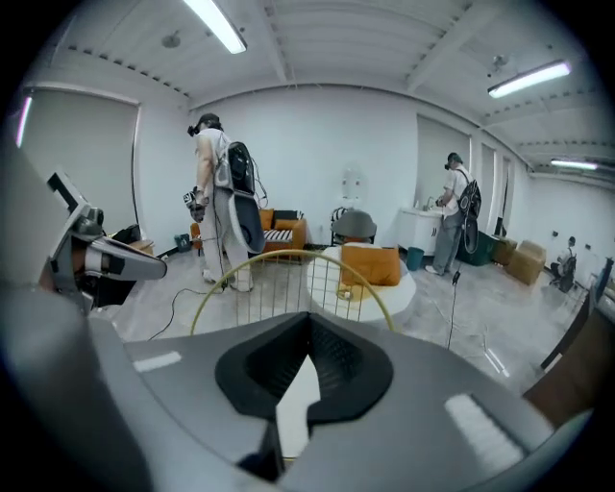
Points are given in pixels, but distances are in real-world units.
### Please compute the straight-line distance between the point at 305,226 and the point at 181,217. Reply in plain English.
Approximately 253 centimeters.

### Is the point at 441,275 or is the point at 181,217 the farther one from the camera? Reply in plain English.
The point at 181,217 is more distant.

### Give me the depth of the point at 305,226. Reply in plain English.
That's 224 centimeters.

